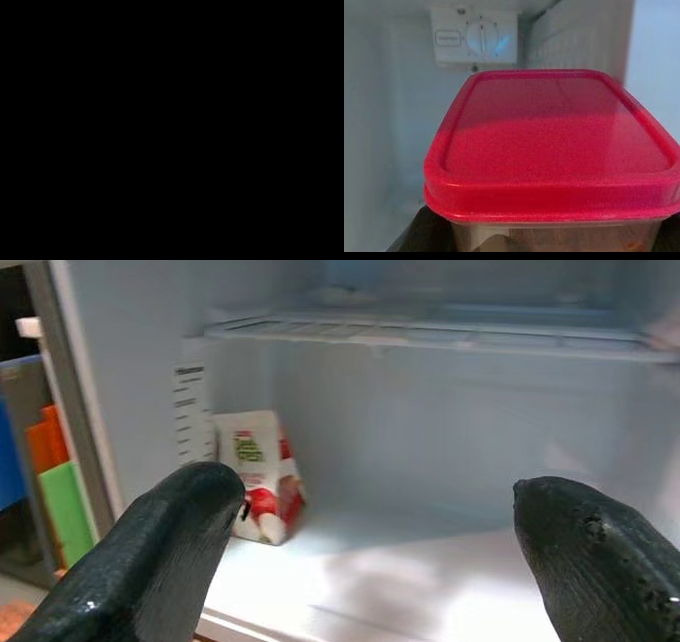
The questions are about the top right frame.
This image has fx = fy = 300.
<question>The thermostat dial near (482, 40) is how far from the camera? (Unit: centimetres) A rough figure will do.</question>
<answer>33 cm.</answer>
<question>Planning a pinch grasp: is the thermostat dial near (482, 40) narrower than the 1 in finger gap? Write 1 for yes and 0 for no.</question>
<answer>0</answer>
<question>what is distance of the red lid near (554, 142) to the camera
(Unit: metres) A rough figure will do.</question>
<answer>0.07 m.</answer>
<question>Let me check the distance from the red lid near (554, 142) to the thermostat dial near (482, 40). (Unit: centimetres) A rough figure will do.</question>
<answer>29 cm.</answer>
